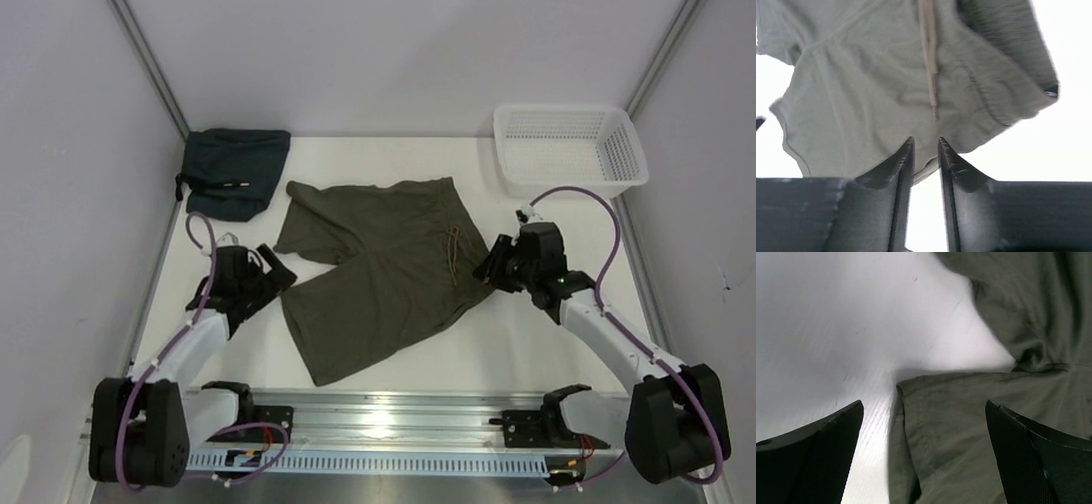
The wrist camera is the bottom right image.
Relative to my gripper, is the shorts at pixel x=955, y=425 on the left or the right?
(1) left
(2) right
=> 2
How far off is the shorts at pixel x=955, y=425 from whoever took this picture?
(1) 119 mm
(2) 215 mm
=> 2
